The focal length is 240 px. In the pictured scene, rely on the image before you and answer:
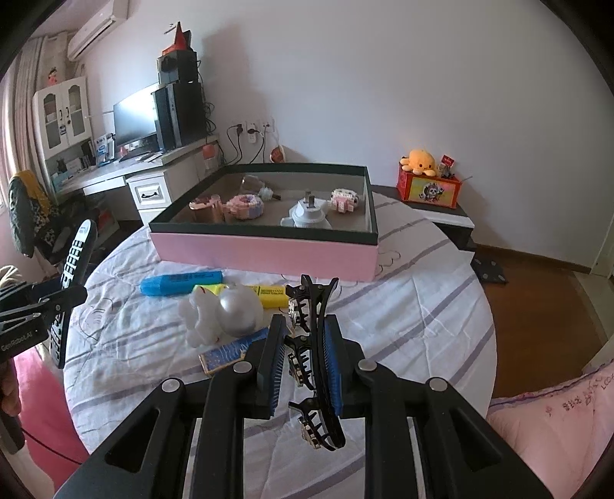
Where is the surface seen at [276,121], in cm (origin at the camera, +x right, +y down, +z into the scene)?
(-14.5, -79.7, 115.3)

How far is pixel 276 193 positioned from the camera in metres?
0.421

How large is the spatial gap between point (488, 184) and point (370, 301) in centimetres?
150.1

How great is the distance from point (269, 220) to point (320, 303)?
240 millimetres

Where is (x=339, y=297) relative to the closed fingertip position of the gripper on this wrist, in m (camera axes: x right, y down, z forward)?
(0.035, -0.003, 0.096)

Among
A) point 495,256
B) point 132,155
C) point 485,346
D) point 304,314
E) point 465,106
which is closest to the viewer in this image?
point 304,314

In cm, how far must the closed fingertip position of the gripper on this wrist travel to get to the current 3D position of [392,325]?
10.3

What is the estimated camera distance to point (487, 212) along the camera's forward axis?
1.192 metres

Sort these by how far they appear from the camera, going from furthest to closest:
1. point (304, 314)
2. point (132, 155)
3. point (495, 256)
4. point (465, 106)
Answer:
point (495, 256)
point (132, 155)
point (465, 106)
point (304, 314)

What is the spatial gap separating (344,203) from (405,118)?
1.078 meters

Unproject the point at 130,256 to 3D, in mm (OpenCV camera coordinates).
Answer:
(-260, -11, 291)

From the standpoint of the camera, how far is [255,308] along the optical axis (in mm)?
185

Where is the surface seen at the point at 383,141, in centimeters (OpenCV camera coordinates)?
(44.4, -66.8, 111.7)

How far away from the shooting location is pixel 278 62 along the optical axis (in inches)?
36.54

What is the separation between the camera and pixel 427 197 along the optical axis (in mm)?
1065

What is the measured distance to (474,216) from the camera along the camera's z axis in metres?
1.240

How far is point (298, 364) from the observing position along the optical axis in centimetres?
10.3

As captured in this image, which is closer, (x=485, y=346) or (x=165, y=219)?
(x=485, y=346)

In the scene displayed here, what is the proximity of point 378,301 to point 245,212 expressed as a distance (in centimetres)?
22.5

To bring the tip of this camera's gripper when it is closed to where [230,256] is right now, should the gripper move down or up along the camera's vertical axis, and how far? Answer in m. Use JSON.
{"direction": "up", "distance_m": 0.044}

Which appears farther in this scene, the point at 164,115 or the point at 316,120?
the point at 316,120

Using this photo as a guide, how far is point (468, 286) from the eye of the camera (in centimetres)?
22.3

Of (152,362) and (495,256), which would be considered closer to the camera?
(152,362)

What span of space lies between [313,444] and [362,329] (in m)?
0.126

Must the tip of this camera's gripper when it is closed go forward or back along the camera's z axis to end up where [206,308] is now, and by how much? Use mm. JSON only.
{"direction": "forward", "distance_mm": 39}

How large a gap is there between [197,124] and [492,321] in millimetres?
1450

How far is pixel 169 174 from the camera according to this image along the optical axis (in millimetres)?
917
